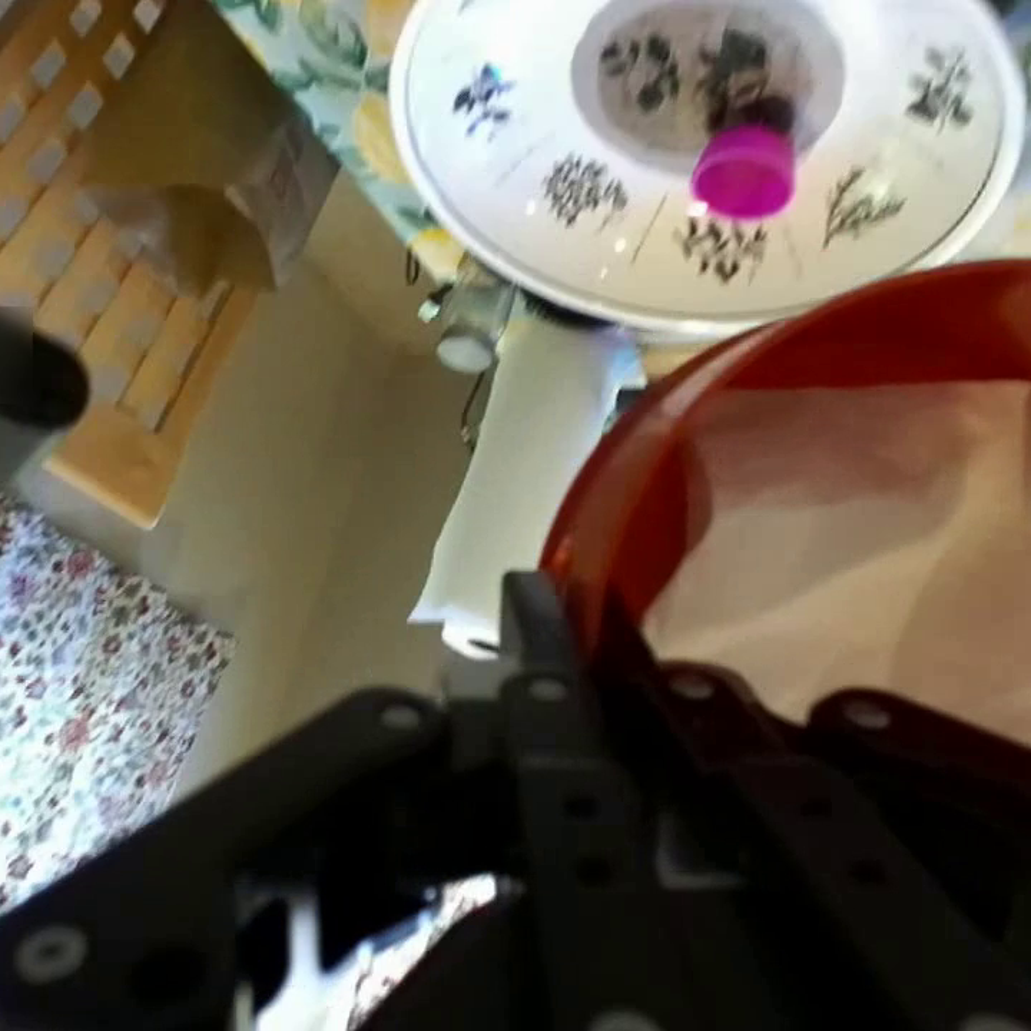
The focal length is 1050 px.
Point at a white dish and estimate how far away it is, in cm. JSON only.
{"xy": [457, 186], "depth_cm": 68.9}
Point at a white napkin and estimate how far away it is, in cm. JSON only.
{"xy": [974, 574], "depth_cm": 19.0}
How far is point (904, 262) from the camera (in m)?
0.64
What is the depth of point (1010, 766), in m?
0.11
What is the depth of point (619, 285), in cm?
74.1
